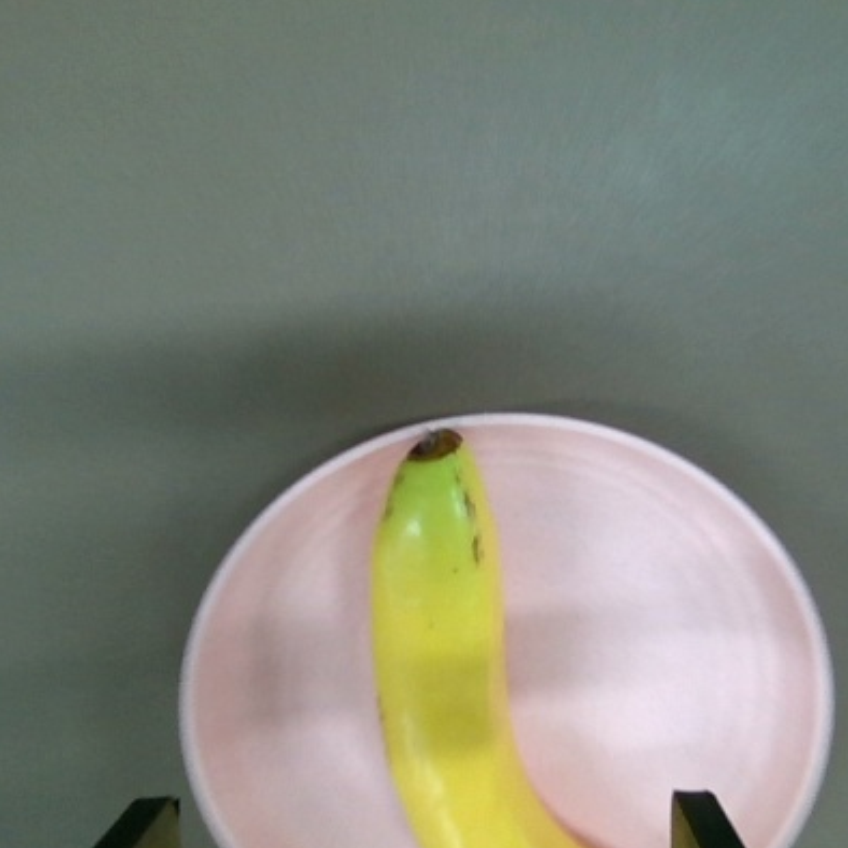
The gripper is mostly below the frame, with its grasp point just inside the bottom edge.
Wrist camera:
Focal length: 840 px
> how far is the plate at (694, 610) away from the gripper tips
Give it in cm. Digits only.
12.5
